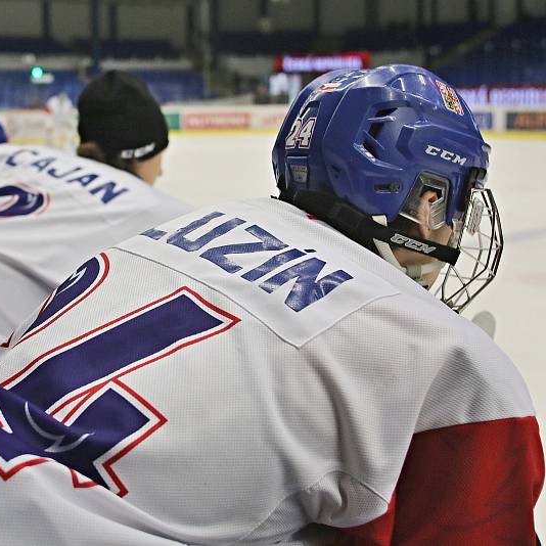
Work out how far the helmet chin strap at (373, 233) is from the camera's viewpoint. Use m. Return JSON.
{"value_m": 1.86}
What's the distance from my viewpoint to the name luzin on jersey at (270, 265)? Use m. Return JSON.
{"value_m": 1.67}
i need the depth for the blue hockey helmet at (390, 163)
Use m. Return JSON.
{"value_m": 1.86}
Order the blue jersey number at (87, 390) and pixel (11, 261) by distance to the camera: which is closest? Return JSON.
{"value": "blue jersey number at (87, 390)"}
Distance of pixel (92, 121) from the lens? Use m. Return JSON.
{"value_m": 3.09}
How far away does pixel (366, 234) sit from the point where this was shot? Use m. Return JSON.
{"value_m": 1.86}
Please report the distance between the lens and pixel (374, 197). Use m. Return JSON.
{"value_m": 1.86}
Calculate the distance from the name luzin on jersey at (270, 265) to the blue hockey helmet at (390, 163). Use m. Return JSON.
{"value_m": 0.29}
